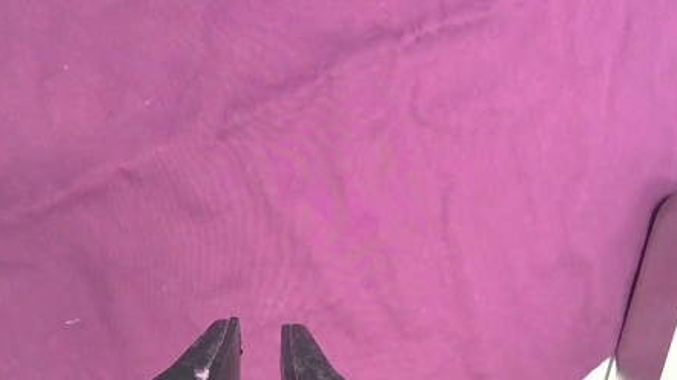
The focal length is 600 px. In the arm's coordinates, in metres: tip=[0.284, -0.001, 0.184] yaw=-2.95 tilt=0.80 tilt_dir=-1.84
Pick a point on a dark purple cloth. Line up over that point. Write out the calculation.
Dark purple cloth: at (99, 123)
Where the gripper would land: (129, 239)
Offset right in the picture ≈ -0.011 m
Offset up in the picture ≈ 0.057 m
Picture right, in the arm's axes = (cos(yaw), sin(yaw)) = (cos(-2.95), sin(-2.95)) = (-0.982, -0.190)
Picture up, in the arm's axes = (-sin(yaw), cos(yaw)) = (0.190, -0.982)
Move = offset right × picture right + offset up × picture up = -0.011 × (-0.982, -0.190) + 0.057 × (0.190, -0.982) = (0.022, -0.054) m
Target = tip + move = (0.284, -0.001) + (0.022, -0.054) = (0.306, -0.055) m
Distance to move = √(0.022² + (-0.054)²) = 0.058 m
Lined up before moving (within 0.02 m)? 0.058 ≥ 0.02, so no
